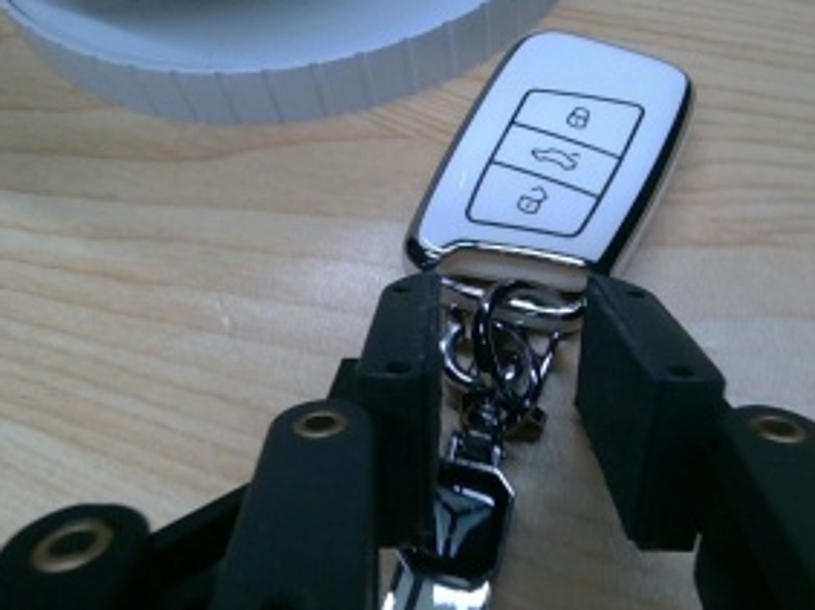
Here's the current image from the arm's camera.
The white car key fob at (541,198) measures 36 millimeters across.
